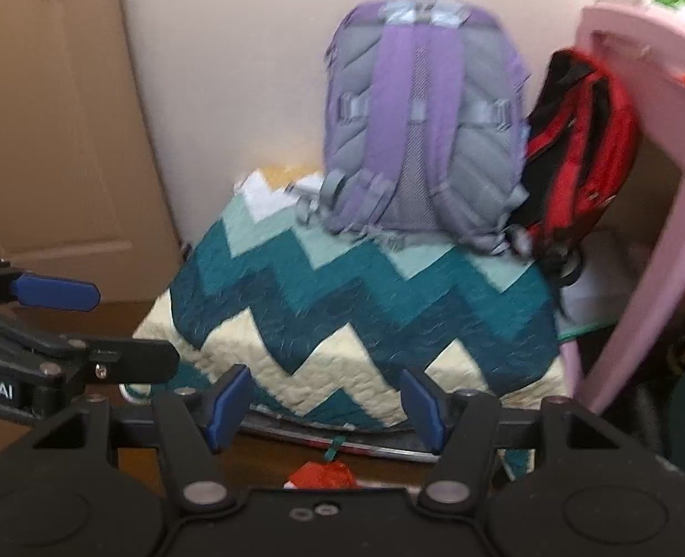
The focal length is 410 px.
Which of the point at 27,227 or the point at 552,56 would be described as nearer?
the point at 552,56

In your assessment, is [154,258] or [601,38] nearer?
[601,38]

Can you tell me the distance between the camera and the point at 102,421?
0.235ft

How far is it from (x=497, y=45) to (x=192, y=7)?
0.613 metres

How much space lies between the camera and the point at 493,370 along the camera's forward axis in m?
0.477

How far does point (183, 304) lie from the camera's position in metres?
0.582

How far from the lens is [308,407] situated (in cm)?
58.2

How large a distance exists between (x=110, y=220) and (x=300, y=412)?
75.2 cm

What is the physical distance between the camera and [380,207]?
0.665m

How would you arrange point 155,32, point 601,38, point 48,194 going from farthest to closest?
point 48,194 > point 155,32 > point 601,38

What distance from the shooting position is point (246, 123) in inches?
33.91

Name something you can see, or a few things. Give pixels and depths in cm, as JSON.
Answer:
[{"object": "door", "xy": [16, 95], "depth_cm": 69.5}, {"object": "purple backpack", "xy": [424, 122], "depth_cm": 60.8}, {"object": "red-and-black backpack", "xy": [580, 150], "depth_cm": 51.4}, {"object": "chevron quilt", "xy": [353, 321], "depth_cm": 54.9}]

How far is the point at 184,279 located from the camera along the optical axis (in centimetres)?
62.6

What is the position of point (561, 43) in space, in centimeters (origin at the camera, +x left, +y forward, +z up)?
(-41.7, 60.4, 44.1)

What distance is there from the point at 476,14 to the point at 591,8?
21.3 centimetres

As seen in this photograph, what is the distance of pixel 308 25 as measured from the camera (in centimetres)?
69.6

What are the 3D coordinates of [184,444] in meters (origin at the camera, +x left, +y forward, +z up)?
(0.030, 0.069, -0.031)

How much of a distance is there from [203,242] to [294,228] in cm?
16.5
